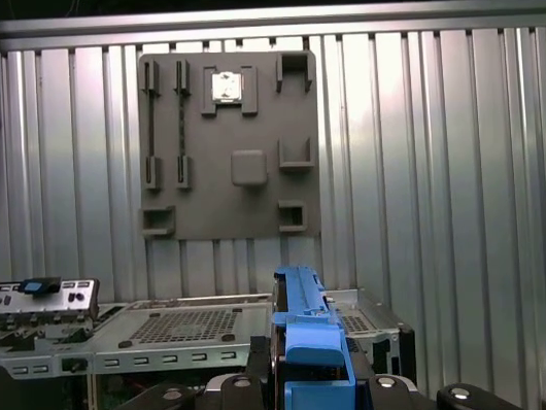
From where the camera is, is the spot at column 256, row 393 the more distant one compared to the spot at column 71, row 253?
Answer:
no
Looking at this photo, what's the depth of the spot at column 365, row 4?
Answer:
~19.0 in
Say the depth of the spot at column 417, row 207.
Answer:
~19.1 in
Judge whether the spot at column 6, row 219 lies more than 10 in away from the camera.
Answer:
yes
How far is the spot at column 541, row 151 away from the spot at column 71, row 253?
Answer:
~22.9 in
